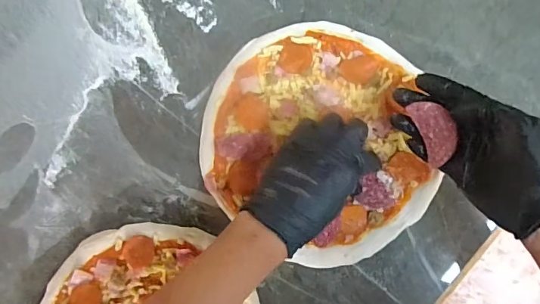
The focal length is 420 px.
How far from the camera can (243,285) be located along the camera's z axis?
0.376 metres

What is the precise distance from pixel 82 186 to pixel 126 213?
70mm

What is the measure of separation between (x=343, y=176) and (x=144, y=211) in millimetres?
262

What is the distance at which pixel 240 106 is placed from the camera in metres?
0.513

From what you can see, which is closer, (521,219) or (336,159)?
(521,219)

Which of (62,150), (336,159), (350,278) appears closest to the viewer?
(336,159)

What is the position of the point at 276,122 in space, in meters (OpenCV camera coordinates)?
(0.008, -0.036, 0.509)

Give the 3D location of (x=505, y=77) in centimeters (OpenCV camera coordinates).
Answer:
(27.1, -8.6, 48.9)

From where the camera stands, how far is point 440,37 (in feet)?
1.641

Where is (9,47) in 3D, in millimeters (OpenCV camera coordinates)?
(-339, -136, 552)

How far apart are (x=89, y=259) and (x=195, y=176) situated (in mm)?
165

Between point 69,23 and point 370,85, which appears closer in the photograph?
point 370,85

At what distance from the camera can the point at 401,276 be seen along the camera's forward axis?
0.487 m

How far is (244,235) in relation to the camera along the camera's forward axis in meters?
0.380

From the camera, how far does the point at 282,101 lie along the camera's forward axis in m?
0.511

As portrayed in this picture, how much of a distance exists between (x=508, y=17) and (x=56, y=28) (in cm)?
56.1

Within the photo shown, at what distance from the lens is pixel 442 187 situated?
48.1cm

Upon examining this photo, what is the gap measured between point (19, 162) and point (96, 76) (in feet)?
0.490

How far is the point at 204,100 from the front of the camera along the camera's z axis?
1.747 ft

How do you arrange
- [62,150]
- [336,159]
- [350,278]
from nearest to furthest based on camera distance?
[336,159] → [350,278] → [62,150]

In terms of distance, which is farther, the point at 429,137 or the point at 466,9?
the point at 466,9

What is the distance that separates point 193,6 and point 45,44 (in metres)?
0.202

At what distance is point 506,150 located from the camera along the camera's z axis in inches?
13.76
